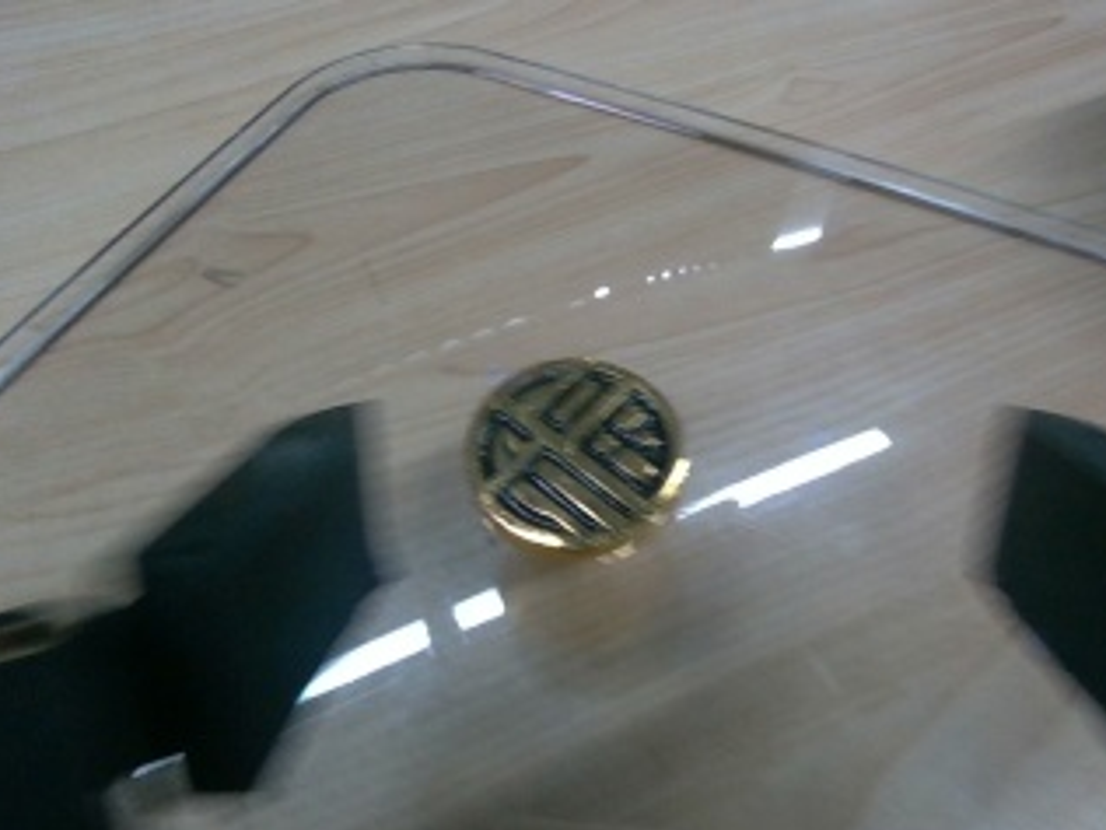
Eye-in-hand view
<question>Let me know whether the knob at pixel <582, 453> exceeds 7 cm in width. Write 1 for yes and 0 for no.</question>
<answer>0</answer>
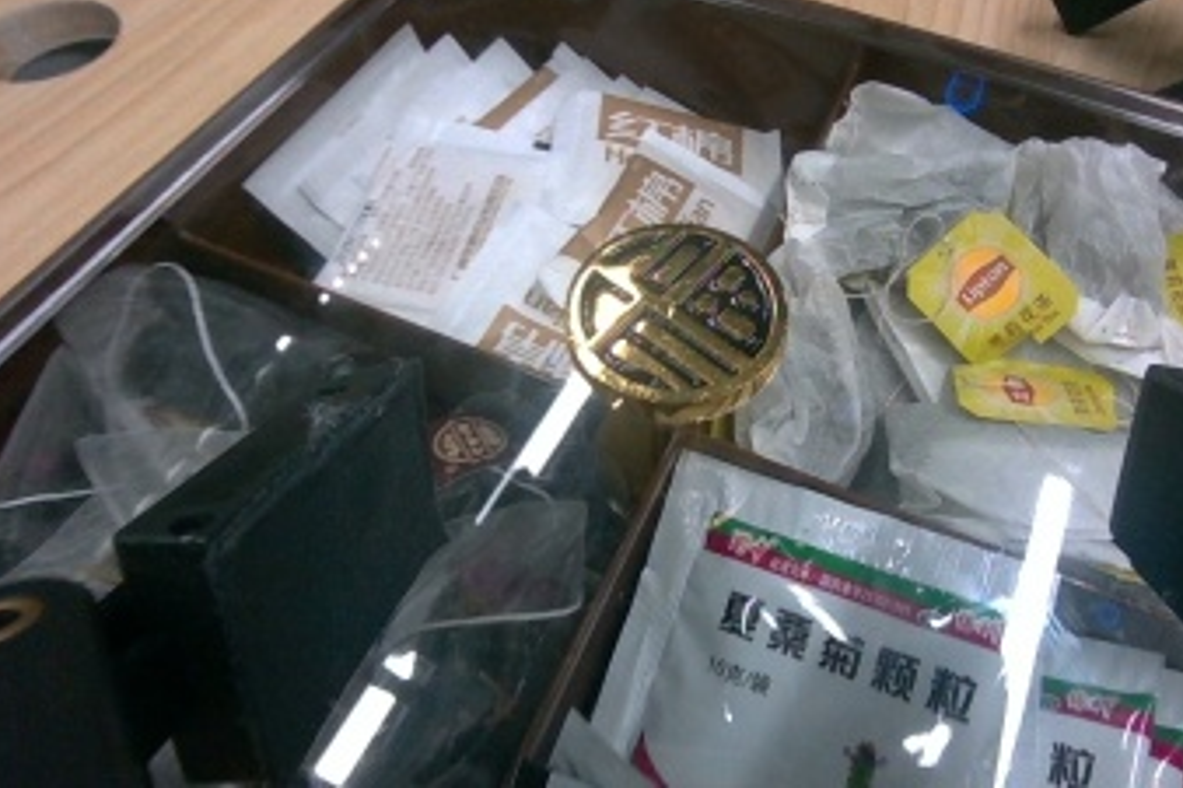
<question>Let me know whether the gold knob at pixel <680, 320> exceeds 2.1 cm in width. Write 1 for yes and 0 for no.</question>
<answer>1</answer>
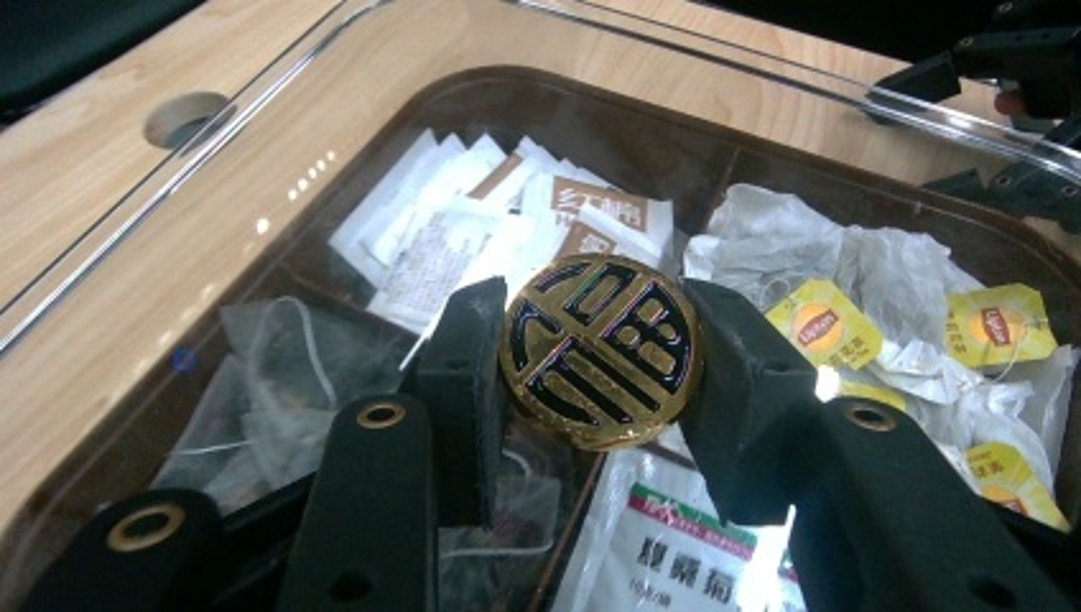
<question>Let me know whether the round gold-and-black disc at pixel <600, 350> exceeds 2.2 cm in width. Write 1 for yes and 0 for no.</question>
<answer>1</answer>
